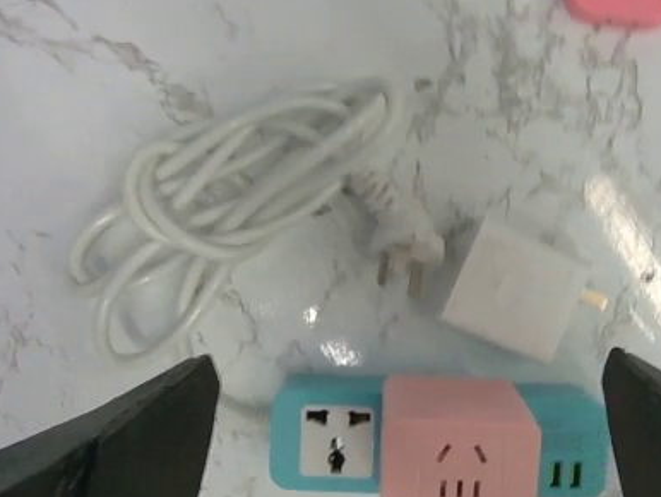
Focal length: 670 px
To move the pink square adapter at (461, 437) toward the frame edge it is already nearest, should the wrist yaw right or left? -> Left
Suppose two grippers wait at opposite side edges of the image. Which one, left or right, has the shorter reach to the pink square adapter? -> Right
